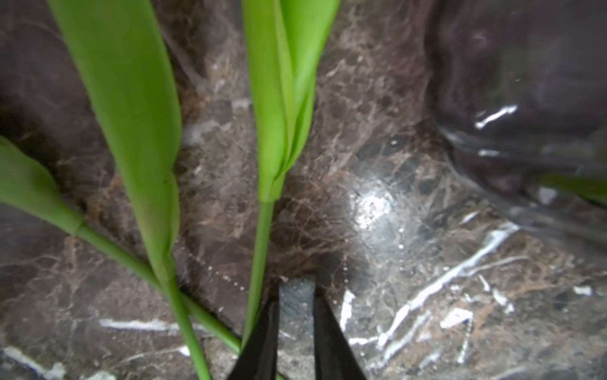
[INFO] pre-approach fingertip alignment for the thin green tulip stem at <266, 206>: left: 0.011 m; up: 0.049 m
